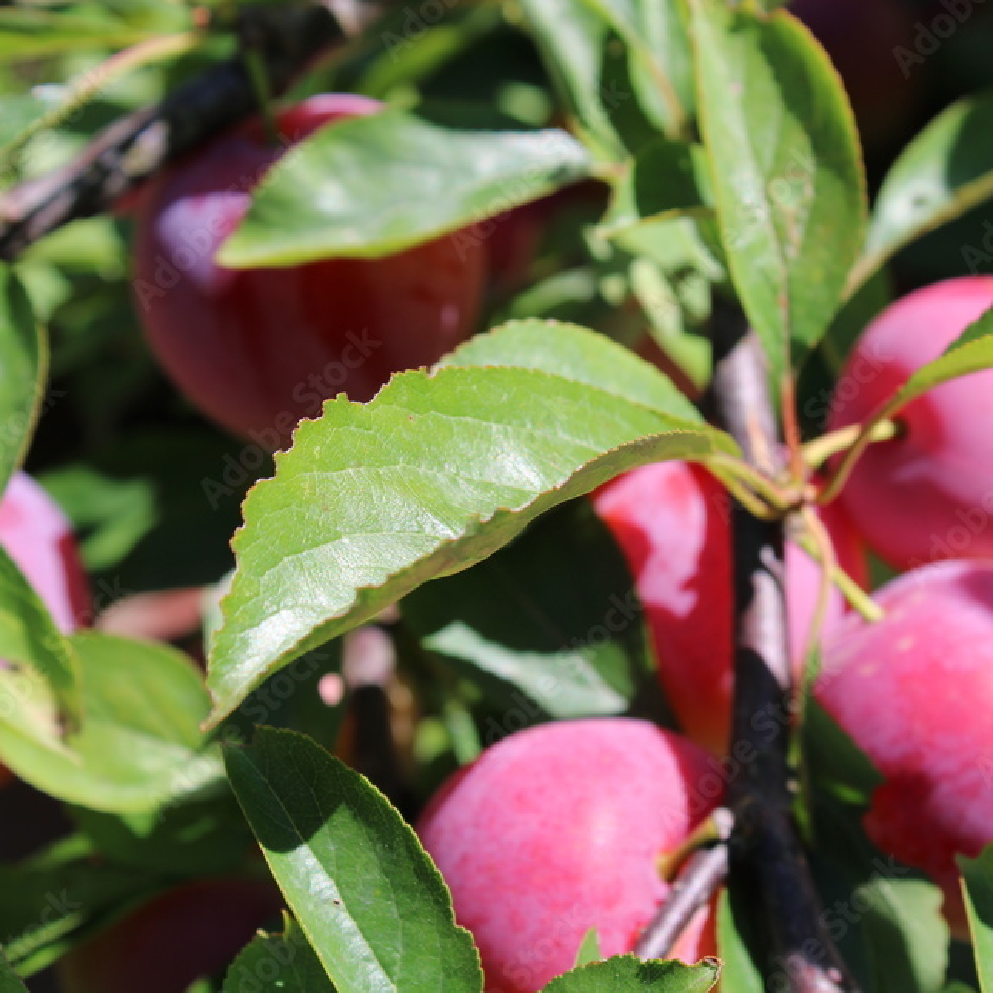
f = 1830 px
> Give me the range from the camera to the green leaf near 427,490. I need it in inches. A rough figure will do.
around 7 in
